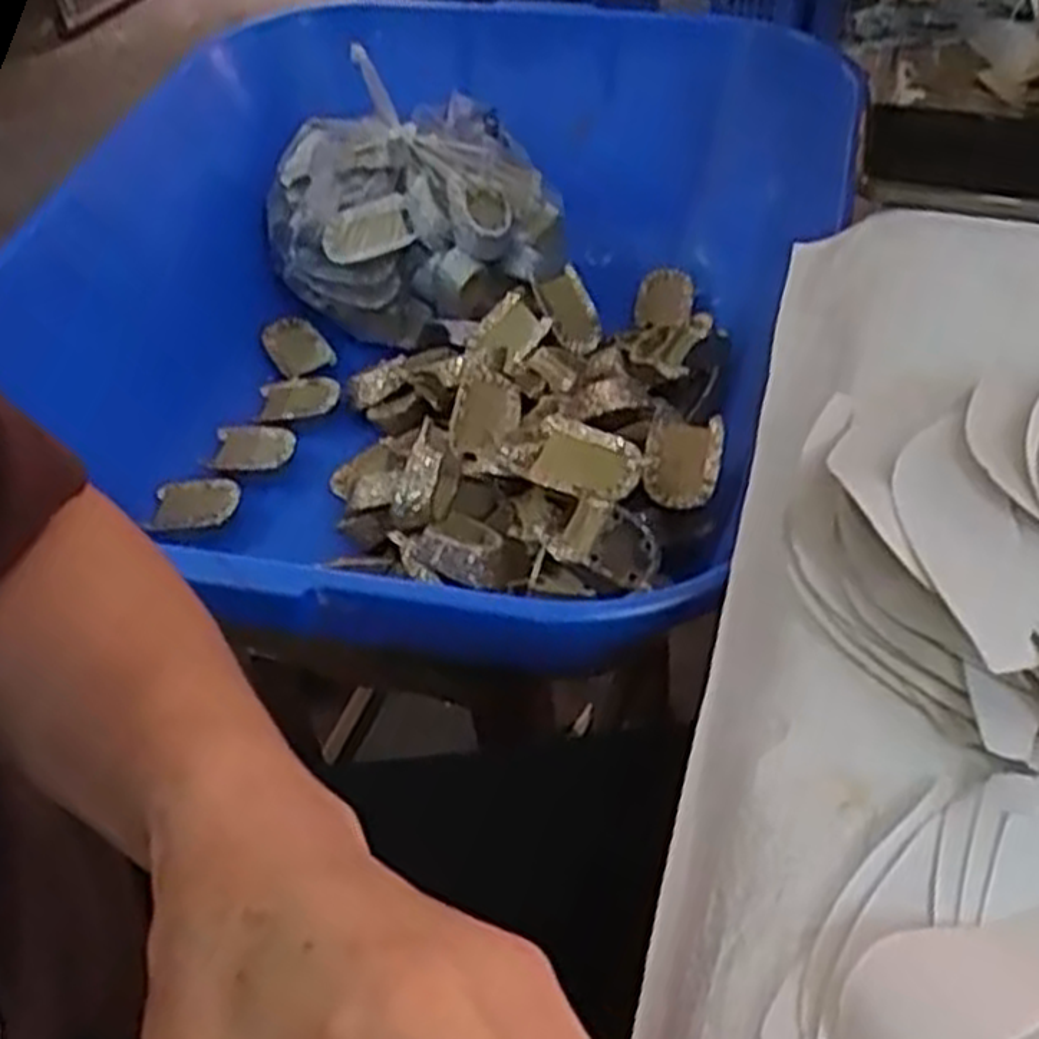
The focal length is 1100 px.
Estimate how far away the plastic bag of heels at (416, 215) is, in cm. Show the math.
Opposite edges: (308, 119), (555, 275)
Real size ≈ 21.5 cm
Apparent size = sqrt((555 - 308)^2 + (275 - 119)^2) = 292 px
Depth = focal length * real size / apparent size = 1100 * 21.5 / 292 = 81.0 cm
